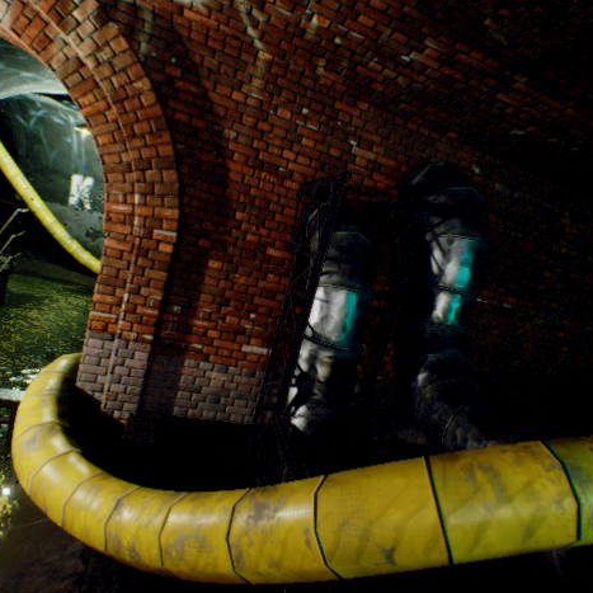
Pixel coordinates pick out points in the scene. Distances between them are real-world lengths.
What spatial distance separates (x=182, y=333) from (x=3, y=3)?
3.15 metres

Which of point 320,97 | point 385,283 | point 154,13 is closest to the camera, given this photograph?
point 154,13

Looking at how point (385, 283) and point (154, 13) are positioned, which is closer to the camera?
point (154, 13)

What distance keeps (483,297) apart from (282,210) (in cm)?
285

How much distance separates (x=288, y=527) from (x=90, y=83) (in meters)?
3.94

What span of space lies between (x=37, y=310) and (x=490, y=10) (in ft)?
33.7

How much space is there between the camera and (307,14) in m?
3.32

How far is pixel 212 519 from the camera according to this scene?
2.04m

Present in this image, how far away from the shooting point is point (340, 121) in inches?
169

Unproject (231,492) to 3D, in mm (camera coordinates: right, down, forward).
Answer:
(-345, 1057, 2195)

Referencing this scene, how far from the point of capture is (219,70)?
3.95m

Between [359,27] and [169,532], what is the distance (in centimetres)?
381

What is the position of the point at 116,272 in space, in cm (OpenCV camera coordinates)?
(-178, -24, 412)

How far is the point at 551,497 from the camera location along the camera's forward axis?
1.49 m

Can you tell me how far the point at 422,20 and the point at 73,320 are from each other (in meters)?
9.27

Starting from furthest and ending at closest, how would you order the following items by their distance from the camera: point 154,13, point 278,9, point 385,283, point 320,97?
point 385,283
point 320,97
point 154,13
point 278,9

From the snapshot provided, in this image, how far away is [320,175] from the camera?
14.3 ft

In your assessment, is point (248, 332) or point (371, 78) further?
point (248, 332)

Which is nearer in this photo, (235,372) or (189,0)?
(189,0)

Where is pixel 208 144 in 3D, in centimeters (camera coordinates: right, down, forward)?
(-85, -149, 405)

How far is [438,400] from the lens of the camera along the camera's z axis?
3.16 metres

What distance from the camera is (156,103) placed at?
375 centimetres

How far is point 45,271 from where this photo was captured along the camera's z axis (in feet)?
41.0
